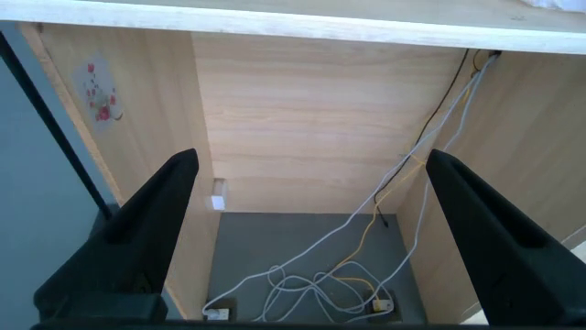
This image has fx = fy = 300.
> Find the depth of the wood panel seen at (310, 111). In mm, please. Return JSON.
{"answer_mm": 919}
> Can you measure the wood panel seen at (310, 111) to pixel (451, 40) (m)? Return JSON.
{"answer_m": 0.658}
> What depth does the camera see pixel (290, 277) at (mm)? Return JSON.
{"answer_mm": 1103}
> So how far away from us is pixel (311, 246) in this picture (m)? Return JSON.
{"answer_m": 1.183}
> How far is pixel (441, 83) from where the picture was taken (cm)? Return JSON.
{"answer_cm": 87.0}
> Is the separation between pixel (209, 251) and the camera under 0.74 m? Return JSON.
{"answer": false}
